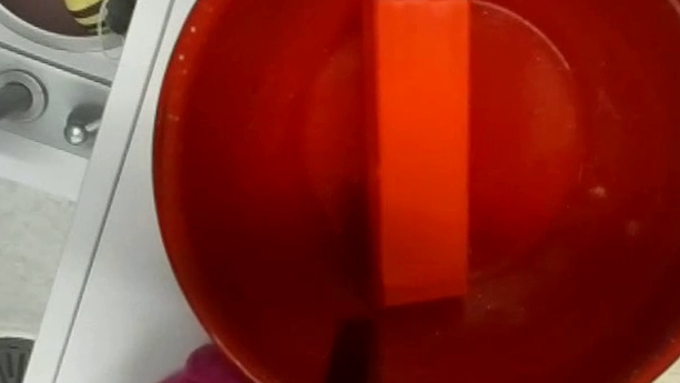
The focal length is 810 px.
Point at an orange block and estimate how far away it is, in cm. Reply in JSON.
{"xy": [419, 27], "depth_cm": 22.8}
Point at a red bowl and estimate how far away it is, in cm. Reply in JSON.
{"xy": [621, 130], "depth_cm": 24.7}
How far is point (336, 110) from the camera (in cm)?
25.1
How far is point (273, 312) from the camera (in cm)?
22.5
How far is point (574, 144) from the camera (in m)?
0.26
